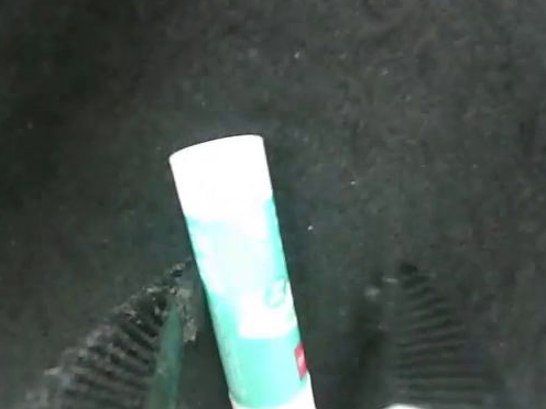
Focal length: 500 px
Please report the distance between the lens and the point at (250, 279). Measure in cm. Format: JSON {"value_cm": 11.7}
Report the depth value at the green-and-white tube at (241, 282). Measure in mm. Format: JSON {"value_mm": 117}
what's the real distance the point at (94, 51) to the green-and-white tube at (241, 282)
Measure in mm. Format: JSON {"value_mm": 63}
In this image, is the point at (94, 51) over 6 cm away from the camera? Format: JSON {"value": true}
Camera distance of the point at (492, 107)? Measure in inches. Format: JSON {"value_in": 5.1}
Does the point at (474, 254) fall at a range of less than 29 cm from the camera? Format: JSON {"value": true}
